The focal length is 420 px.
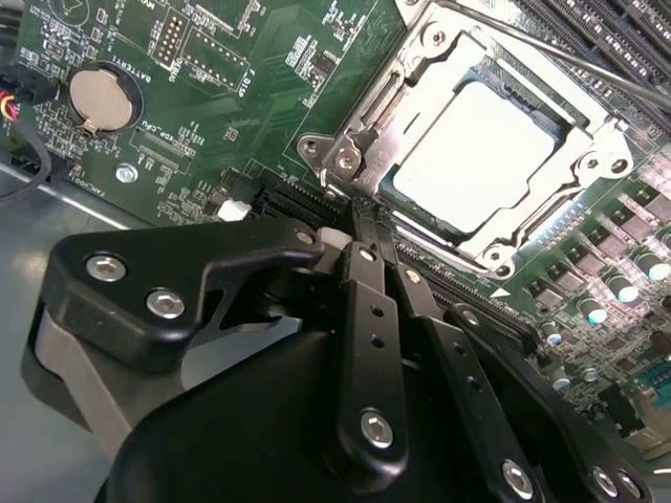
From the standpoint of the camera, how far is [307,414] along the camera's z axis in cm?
6.8

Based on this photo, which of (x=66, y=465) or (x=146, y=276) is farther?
(x=66, y=465)

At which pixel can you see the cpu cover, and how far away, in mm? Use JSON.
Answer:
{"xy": [419, 73], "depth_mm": 127}

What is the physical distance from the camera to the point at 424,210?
15.3 centimetres

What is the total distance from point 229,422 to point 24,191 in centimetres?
12.1

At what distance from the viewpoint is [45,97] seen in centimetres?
13.4

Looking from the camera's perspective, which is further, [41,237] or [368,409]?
[41,237]

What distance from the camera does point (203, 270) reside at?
8.1 centimetres

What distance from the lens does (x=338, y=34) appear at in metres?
0.13

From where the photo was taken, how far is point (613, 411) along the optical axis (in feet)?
0.67

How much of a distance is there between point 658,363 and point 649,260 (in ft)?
0.23

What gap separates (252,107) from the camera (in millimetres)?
140

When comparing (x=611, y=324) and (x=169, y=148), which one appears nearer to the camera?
(x=169, y=148)

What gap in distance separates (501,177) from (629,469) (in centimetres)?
9.1

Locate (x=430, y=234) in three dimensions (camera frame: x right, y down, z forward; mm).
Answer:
(37, -6, 159)

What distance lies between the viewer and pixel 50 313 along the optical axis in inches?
2.67

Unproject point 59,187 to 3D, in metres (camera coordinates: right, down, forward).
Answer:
(-0.102, -0.023, 0.154)

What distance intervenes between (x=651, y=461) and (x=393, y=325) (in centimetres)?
18.8
